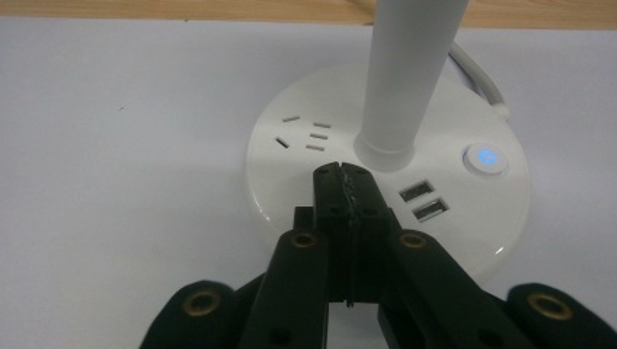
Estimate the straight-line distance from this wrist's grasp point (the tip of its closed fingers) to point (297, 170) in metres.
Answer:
0.022

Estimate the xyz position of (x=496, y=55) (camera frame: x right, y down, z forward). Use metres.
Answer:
(0.127, -0.079, 0.211)

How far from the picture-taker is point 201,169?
16.6 centimetres

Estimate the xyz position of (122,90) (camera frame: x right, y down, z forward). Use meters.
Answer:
(-0.118, -0.053, 0.201)

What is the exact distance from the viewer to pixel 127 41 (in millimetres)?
230

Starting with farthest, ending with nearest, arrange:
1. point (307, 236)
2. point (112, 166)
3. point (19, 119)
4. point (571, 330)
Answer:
1. point (19, 119)
2. point (112, 166)
3. point (307, 236)
4. point (571, 330)

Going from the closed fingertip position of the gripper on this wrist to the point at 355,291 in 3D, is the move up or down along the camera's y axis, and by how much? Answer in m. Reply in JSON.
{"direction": "down", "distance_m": 0.022}

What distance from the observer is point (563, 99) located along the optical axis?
18.6 centimetres

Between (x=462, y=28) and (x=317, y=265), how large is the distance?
0.778ft

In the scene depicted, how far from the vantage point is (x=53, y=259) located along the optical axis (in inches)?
5.54

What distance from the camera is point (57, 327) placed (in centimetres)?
12.5

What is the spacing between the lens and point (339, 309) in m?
0.124

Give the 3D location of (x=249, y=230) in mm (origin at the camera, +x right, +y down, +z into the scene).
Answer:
(-27, 26, 146)

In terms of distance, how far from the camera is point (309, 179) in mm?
126

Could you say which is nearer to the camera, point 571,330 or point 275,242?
point 571,330

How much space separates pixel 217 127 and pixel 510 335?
16.6 cm

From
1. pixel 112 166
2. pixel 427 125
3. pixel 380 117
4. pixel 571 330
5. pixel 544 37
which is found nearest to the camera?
pixel 571 330

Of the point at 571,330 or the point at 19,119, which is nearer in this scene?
the point at 571,330

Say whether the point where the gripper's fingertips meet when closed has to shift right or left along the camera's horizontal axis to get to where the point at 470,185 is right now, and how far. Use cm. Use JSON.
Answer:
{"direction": "right", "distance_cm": 5.4}

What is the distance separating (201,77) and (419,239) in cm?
18.1

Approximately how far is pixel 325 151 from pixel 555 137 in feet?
0.439

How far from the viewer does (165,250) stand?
0.464 ft

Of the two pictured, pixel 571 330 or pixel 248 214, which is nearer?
pixel 571 330

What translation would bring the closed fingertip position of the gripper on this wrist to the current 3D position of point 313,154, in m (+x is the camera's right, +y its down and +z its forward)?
(-0.007, -0.015, 0.019)

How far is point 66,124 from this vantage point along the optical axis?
0.611ft

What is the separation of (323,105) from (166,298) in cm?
10.7

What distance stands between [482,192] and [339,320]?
0.074m
